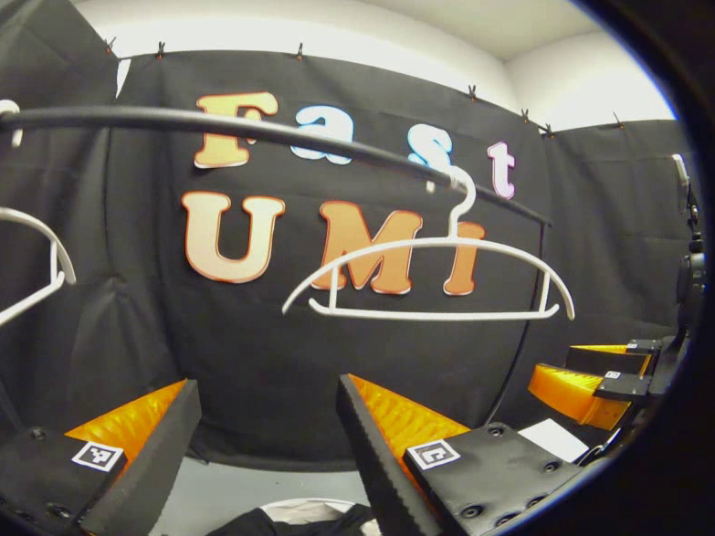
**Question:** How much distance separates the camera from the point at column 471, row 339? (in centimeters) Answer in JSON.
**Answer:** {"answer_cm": 105.7}

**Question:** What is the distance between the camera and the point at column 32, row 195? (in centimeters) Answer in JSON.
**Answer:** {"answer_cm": 35.0}

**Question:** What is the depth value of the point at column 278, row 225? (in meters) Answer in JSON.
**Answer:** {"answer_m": 0.872}

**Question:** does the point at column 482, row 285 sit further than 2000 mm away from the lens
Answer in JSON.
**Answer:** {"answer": false}

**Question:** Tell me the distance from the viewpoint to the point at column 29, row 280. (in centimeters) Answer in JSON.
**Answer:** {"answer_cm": 36.5}

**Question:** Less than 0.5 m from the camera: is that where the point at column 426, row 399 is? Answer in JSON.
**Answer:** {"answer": false}

